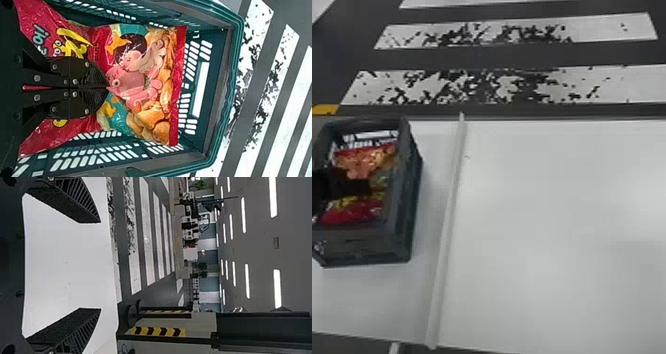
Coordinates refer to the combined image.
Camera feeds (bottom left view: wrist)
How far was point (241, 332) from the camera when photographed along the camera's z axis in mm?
1326

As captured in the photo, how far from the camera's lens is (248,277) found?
572.8cm

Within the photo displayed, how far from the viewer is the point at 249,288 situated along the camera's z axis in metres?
5.69

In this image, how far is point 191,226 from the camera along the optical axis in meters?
9.25

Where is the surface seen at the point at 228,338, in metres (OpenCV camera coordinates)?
(0.590, 0.618, 1.339)

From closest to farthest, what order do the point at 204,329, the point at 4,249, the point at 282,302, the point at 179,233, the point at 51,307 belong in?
the point at 4,249, the point at 51,307, the point at 204,329, the point at 282,302, the point at 179,233

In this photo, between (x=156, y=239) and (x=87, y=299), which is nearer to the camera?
(x=87, y=299)

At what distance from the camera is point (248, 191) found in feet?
16.84

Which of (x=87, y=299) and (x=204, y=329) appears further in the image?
(x=204, y=329)

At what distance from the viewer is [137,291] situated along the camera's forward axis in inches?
106.10

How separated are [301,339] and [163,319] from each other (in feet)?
5.51

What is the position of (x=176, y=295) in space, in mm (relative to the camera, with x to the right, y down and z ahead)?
(763, 1294, 6623)

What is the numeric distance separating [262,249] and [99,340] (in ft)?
15.96

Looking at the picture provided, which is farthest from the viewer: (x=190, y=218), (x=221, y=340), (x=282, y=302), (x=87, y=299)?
(x=190, y=218)

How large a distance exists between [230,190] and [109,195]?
7.53m

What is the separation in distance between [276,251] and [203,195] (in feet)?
38.38

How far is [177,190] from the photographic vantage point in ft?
25.29

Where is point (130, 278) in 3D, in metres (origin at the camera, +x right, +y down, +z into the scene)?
(-0.430, 0.210, 2.470)

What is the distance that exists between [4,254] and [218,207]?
267.26 inches

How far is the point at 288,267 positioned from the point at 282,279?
0.35 meters

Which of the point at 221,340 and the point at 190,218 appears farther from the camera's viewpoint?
the point at 190,218

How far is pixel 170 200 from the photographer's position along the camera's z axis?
20.623 ft

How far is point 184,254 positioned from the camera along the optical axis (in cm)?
873.6
